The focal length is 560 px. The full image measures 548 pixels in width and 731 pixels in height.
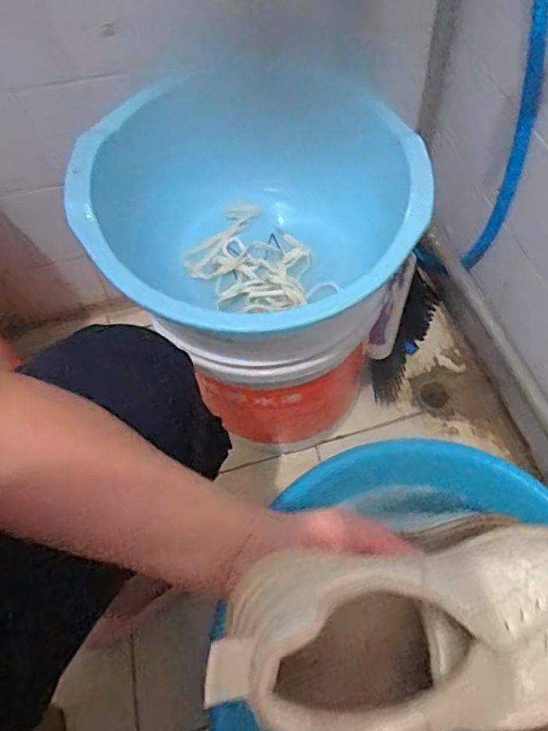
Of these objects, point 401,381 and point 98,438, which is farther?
point 401,381

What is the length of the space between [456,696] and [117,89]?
719mm

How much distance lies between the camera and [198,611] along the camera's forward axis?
777 mm

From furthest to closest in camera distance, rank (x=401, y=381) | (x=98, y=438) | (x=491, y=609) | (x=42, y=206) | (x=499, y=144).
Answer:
(x=401, y=381) → (x=42, y=206) → (x=499, y=144) → (x=98, y=438) → (x=491, y=609)

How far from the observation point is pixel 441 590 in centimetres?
26.6

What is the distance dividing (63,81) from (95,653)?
0.698 m

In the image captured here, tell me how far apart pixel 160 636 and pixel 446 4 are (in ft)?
2.870

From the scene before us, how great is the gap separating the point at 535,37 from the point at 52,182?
646mm

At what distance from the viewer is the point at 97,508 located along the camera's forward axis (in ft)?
1.160

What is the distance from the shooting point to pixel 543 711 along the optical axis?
30.9 cm

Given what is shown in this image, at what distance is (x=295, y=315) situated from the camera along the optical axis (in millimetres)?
500

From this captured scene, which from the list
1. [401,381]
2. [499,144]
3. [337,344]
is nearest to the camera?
[337,344]

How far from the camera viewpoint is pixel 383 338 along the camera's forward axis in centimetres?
84.7

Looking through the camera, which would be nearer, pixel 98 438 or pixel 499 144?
pixel 98 438

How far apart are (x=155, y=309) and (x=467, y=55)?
509 mm

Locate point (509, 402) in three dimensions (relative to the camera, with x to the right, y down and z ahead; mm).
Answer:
(365, 50, 842)

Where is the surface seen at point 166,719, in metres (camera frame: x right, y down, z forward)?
(-0.120, 0.408, 0.754)

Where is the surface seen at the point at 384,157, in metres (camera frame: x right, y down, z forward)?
(0.127, -0.240, 0.599)

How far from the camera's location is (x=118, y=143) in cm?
59.4

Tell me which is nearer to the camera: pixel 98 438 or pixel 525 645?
pixel 525 645

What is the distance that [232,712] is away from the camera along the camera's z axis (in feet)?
2.212

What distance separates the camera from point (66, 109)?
2.324ft

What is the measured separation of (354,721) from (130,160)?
55.6cm
